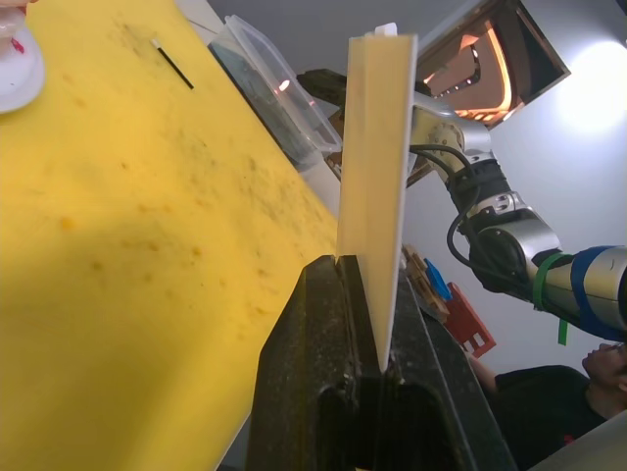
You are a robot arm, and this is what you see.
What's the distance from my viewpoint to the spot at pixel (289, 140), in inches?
18.5

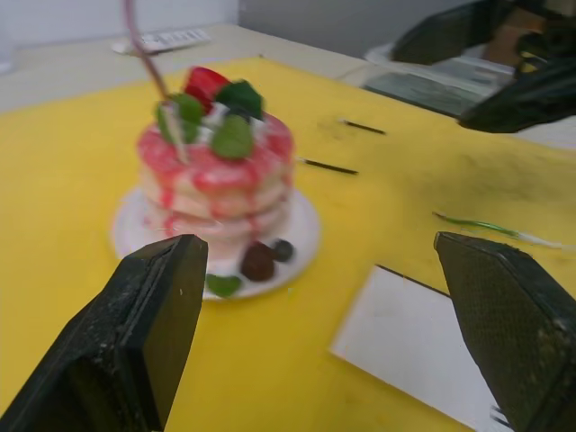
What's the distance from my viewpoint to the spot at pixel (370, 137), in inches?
14.4

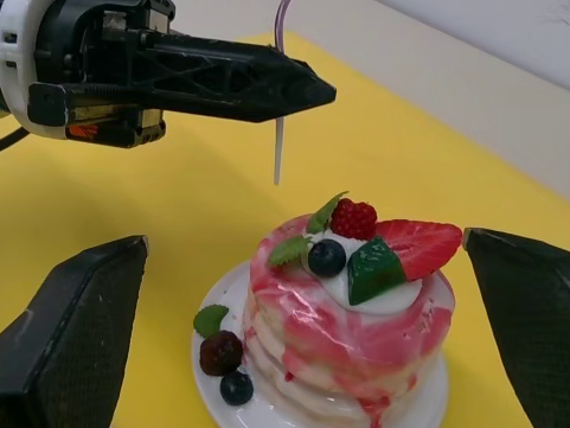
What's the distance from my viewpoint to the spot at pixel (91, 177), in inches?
12.1

